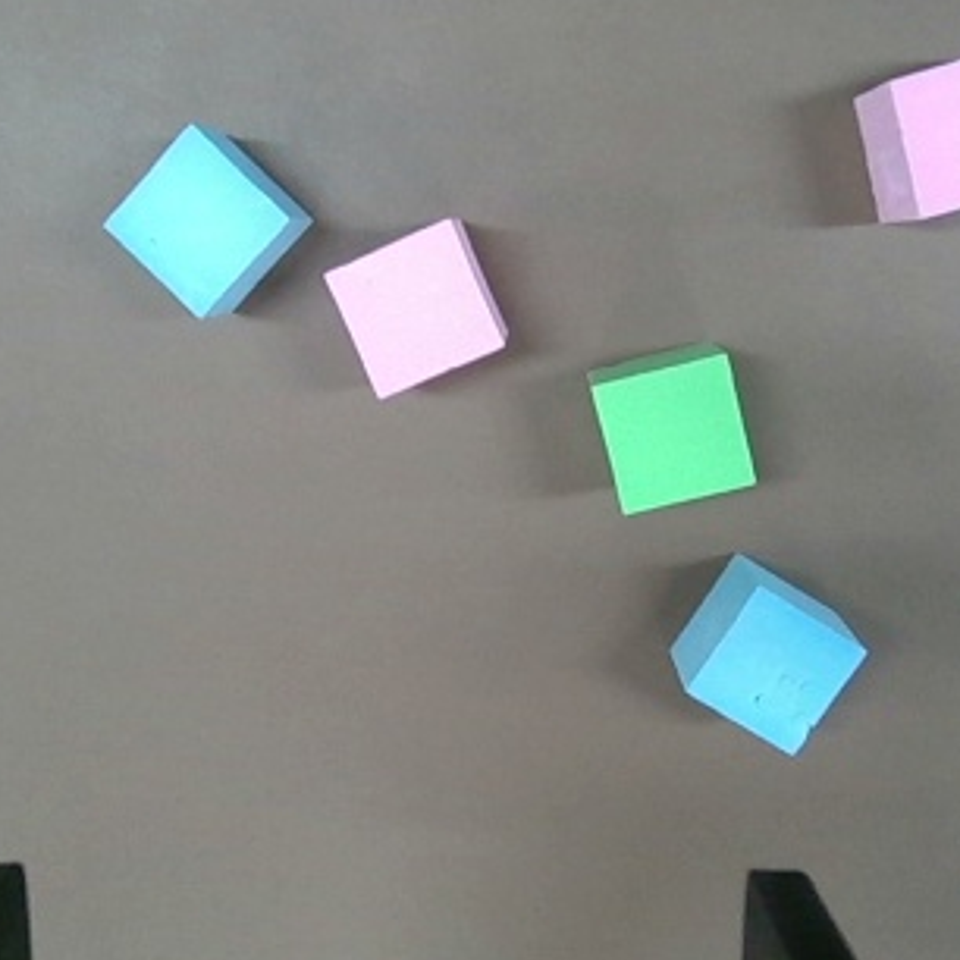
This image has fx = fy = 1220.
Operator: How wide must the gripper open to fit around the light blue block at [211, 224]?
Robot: About 66 millimeters across.
